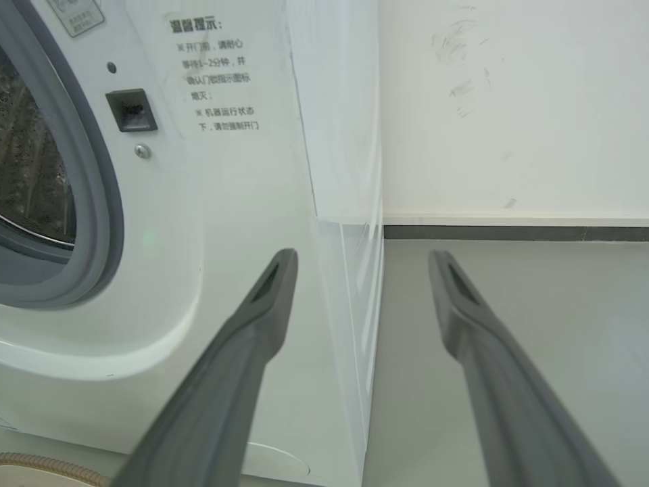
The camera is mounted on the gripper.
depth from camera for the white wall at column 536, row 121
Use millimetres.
about 654 millimetres
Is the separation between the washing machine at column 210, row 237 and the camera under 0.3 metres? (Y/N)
Y
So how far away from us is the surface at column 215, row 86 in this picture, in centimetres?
about 15.5 centimetres
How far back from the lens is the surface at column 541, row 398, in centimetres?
about 6.1 centimetres
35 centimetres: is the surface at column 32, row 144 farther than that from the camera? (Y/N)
Y
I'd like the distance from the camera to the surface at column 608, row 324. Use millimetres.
about 578 millimetres
